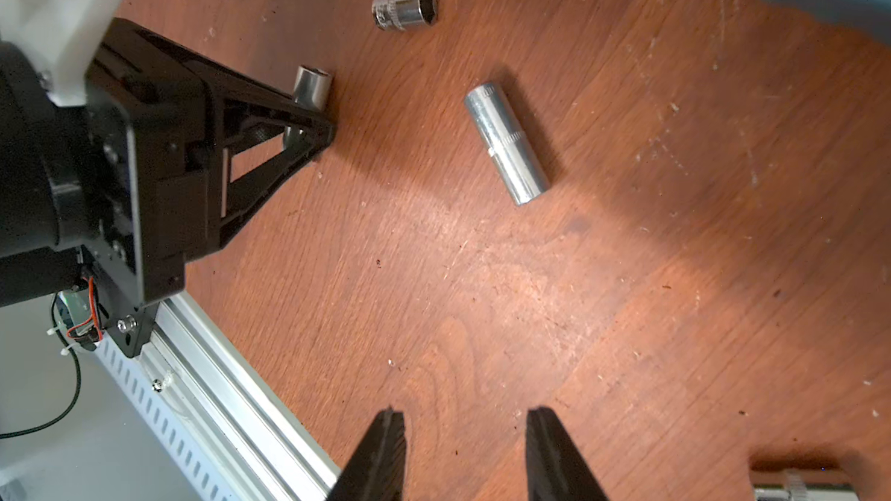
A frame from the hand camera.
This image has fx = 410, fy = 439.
- If you tore the picture into two strips with a vertical tear separating the gripped socket at (312, 87) from the long socket at (507, 143), which strip would the long socket at (507, 143) be on, the right or left strip?
- Right
- If someone looked at this image through the back of the sheet, on which side of the gripped socket at (312, 87) would they see the long socket at (507, 143), right or left?
- Left
- If this picture were rotated 90 degrees counterclockwise, which of the short socket at (407, 8) or the long socket at (507, 143) would be further left?
- The short socket
